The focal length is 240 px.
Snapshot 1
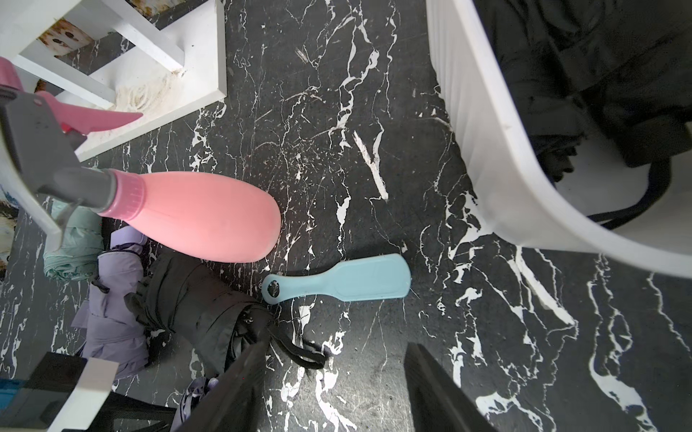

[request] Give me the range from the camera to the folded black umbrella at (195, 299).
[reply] The depth at the folded black umbrella at (195, 299) is 243 mm.
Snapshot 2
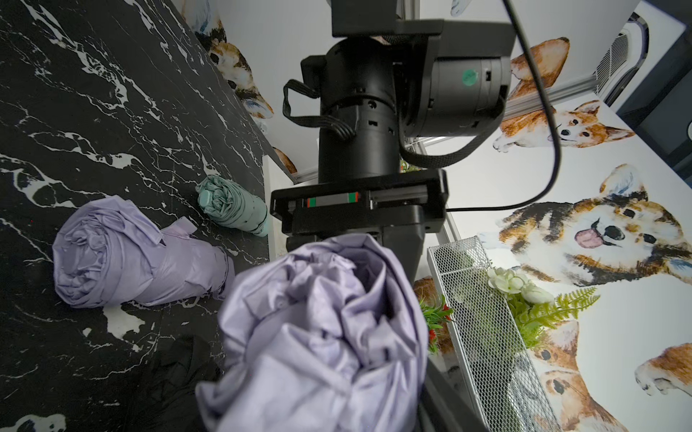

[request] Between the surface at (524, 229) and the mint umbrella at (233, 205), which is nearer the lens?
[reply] The mint umbrella at (233, 205) and the surface at (524, 229) differ in depth, and the closer of them is the mint umbrella at (233, 205).
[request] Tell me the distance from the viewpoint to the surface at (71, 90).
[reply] Judging by eye, the surface at (71, 90) is 219 mm from the camera.
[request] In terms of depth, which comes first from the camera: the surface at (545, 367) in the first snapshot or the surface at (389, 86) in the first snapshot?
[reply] When the surface at (545, 367) in the first snapshot and the surface at (389, 86) in the first snapshot are compared by distance to the camera, the closer is the surface at (545, 367) in the first snapshot.
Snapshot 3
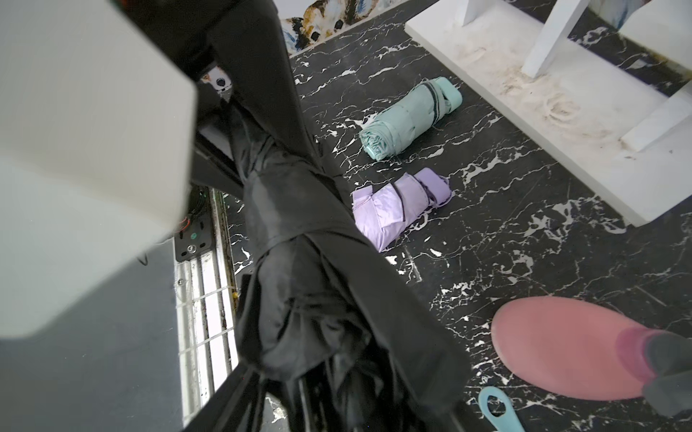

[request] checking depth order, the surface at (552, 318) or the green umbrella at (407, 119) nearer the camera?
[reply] In the comparison between the surface at (552, 318) and the green umbrella at (407, 119), the closer to the camera is the surface at (552, 318).
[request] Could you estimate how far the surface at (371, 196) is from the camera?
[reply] In camera coordinates, the surface at (371, 196) has a depth of 327 mm.
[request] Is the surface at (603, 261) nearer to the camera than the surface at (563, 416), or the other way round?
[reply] The nearer to the camera, of the surface at (563, 416) and the surface at (603, 261), is the surface at (563, 416).
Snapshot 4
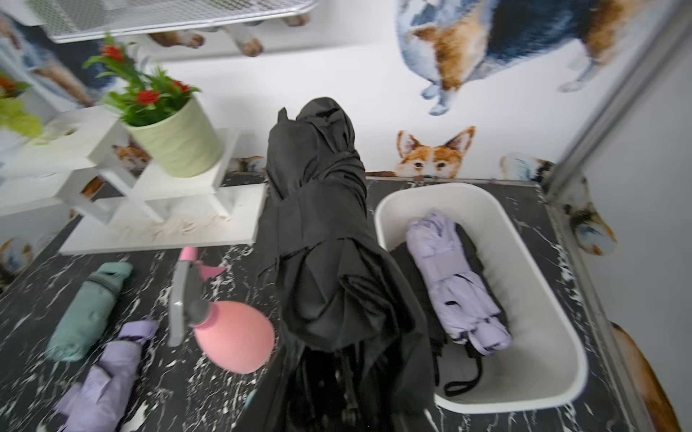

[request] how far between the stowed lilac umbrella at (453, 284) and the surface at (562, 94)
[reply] In the real scene, the stowed lilac umbrella at (453, 284) and the surface at (562, 94) are separated by 370 mm, point to point.
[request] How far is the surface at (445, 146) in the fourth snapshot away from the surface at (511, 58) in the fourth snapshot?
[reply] The real-world distance between the surface at (445, 146) in the fourth snapshot and the surface at (511, 58) in the fourth snapshot is approximately 168 mm.
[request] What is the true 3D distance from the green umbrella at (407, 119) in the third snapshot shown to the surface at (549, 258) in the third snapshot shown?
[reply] The straight-line distance between the green umbrella at (407, 119) in the third snapshot shown and the surface at (549, 258) in the third snapshot shown is 243 mm.
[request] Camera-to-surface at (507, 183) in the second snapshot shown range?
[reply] The camera's distance to the surface at (507, 183) in the second snapshot shown comes out to 692 mm.
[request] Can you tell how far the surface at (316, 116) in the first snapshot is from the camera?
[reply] The surface at (316, 116) in the first snapshot has a depth from the camera of 286 mm.
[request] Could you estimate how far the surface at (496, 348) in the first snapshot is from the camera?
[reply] The surface at (496, 348) in the first snapshot has a depth from the camera of 196 mm.
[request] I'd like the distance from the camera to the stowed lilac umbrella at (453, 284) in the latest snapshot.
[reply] Measured from the camera, the stowed lilac umbrella at (453, 284) in the latest snapshot is 295 mm away.
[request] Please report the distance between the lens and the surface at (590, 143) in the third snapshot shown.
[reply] The camera's distance to the surface at (590, 143) in the third snapshot shown comes out to 318 mm.
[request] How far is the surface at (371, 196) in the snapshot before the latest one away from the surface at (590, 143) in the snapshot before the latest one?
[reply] The vector from the surface at (371, 196) in the snapshot before the latest one to the surface at (590, 143) in the snapshot before the latest one has a length of 295 mm.
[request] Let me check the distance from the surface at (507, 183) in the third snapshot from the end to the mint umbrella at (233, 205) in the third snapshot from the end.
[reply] As the crow flies, the surface at (507, 183) in the third snapshot from the end to the mint umbrella at (233, 205) in the third snapshot from the end is 731 mm.
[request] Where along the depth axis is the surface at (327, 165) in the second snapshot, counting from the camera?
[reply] The z-distance from the camera to the surface at (327, 165) in the second snapshot is 155 mm.
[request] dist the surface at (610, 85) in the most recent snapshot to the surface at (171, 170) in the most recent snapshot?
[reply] From the surface at (610, 85) in the most recent snapshot to the surface at (171, 170) in the most recent snapshot it is 699 mm.
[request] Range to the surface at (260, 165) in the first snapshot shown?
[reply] The surface at (260, 165) in the first snapshot shown is at a depth of 304 mm.
